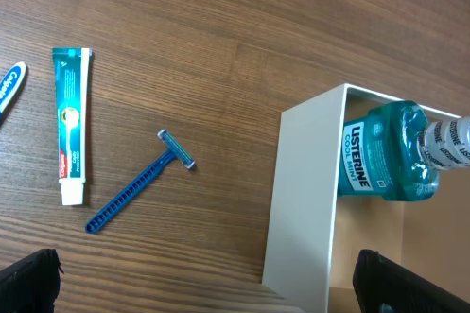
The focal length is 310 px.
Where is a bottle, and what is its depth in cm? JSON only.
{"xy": [398, 150], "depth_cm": 21.8}
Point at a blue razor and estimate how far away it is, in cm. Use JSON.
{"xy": [175, 153], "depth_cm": 29.1}
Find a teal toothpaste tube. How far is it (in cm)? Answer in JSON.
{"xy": [70, 57], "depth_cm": 27.8}
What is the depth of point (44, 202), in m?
0.265
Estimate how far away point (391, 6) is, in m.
0.410
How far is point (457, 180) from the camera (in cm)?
32.0
